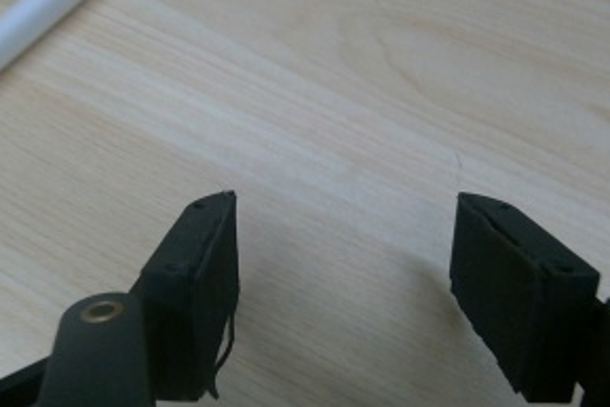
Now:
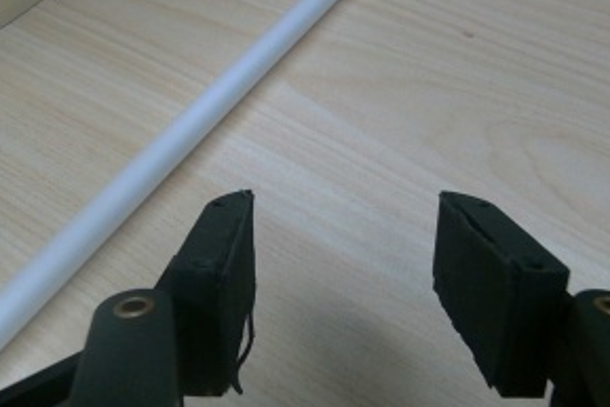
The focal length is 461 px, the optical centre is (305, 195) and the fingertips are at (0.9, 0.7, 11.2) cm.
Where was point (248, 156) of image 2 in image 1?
[85, 59]
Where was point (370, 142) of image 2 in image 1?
[216, 38]
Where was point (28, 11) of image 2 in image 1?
out of view
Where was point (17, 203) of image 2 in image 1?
out of view
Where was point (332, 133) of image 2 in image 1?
[177, 32]
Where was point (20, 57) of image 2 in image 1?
out of view
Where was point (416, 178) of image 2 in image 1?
[261, 70]
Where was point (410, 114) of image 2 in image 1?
[262, 10]
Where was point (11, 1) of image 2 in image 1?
out of view
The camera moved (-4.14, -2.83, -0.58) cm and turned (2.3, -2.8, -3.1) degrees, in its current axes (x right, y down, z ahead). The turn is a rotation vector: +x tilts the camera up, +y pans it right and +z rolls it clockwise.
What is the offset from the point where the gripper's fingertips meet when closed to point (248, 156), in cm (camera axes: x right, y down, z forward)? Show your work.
Match in image 1: (85, 59)
Lens distortion: small
Corrected for the turn = (85, 59) rotated by (-2.3, 2.8, 3.1) degrees = (121, 71)
Parallax in x = 121 - 248 = -127 px
Pixels from centre = 121 - 305 = -184 px
Depth = (focal length * move right - pixels from centre * move ahead) / parallax = (461 * (-4.14) - (-184) * (-0.58)) / (-127) = (-1908.54 - 106.72) / (-127) = -2015.26 / (-127) = 15.9 cm
Right of the camera = (x - centre x) * depth / focal length = (248 - 305) * 15.9 / 461 = -2.0 cm
Down from the camera = (y - centre y) * depth / focal length = (156 - 195) * 15.9 / 461 = -1.3 cm
From the fingertips = (right, down, depth) - fingertips = (-2.0, -1.3, 15.9) - (0.9, 0.7, 11.2) = (-2.9, -2.0, 4.7) cm
Between the fingers? no
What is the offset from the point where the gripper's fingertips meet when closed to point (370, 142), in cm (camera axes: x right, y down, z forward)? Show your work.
Match in image 1: (216, 38)
Lens distortion: small
Corrected for the turn = (216, 38) rotated by (-2.3, 2.8, 3.1) degrees = (248, 56)
Parallax in x = 248 - 370 = -122 px
Pixels from centre = 248 - 305 = -57 px
Depth = (focal length * move right - pixels from centre * move ahead) / parallax = (461 * (-4.14) - (-57) * (-0.58)) / (-122) = (-1908.54 - 33.06) / (-122) = -1941.6 / (-122) = 15.9 cm
Right of the camera = (x - centre x) * depth / focal length = (370 - 305) * 15.9 / 461 = 2.2 cm
Down from the camera = (y - centre y) * depth / focal length = (142 - 195) * 15.9 / 461 = -1.8 cm
From the fingertips = (right, down, depth) - fingertips = (2.2, -1.8, 15.9) - (0.9, 0.7, 11.2) = (1.3, -2.5, 4.7) cm
Between the fingers? no
